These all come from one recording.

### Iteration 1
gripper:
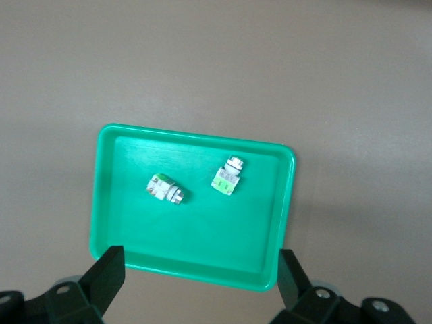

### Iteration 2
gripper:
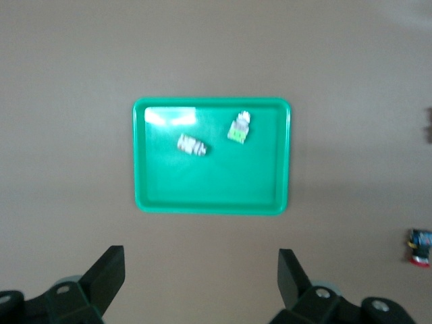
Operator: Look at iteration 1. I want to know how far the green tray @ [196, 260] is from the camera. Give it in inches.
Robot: 18.9 inches.
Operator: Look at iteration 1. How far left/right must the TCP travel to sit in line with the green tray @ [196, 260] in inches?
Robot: Left: 1.2 inches.
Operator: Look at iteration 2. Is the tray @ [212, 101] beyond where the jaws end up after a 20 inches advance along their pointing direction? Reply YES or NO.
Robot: NO.
